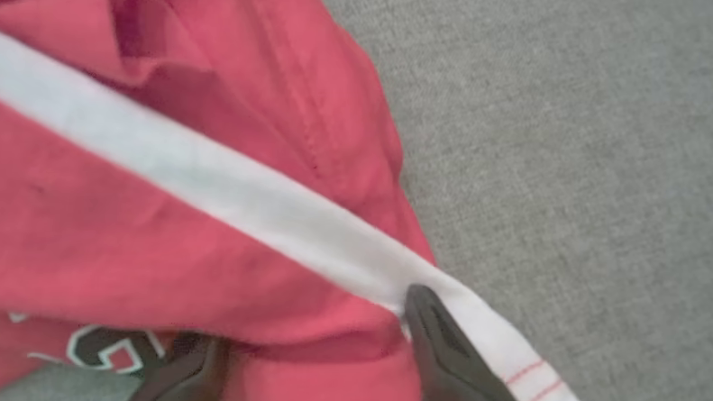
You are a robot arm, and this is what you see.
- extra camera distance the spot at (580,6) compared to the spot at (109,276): 8.2 centimeters
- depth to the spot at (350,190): 9.5 centimeters
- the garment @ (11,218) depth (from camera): 6.9 centimeters
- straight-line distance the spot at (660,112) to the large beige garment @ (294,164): not visible
